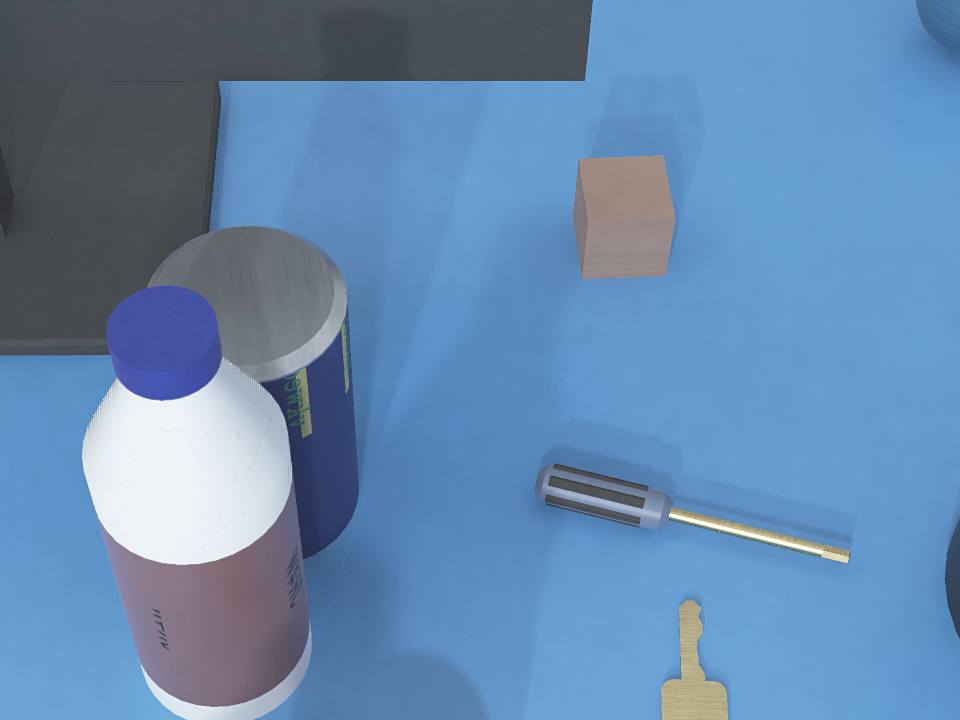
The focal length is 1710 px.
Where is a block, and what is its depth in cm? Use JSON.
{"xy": [623, 217], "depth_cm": 69.2}
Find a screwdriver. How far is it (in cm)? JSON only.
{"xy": [652, 509], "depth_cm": 63.4}
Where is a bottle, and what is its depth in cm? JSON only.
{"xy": [198, 513], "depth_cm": 48.9}
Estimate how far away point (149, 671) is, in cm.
58.2
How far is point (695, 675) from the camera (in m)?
0.606
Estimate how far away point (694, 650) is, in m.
0.612
